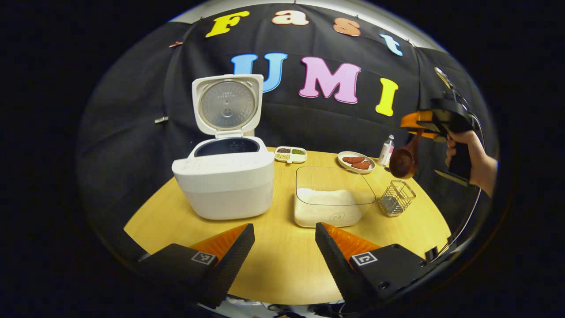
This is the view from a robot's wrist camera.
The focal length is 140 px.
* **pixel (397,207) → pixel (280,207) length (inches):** 15
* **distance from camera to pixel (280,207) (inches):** 15
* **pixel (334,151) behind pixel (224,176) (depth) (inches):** 23
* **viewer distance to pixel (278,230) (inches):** 12
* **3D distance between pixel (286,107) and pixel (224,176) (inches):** 25
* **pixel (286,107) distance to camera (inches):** 29
